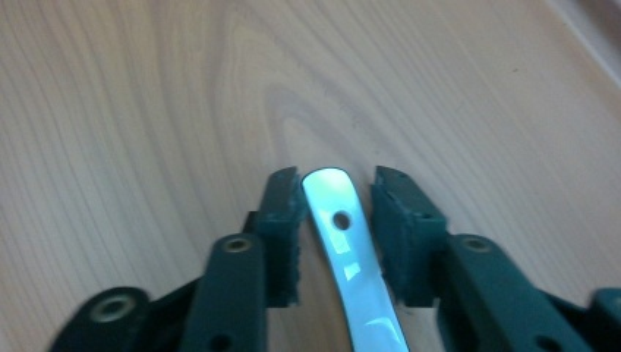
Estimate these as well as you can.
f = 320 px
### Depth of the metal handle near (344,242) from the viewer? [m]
about 0.091 metres

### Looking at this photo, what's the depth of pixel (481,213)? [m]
about 0.112 metres

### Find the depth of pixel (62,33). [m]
about 0.135 metres

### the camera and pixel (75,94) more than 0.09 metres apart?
yes

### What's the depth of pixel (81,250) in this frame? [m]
about 0.116 metres

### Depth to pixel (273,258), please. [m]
about 0.073 metres

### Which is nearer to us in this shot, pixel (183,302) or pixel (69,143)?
pixel (183,302)

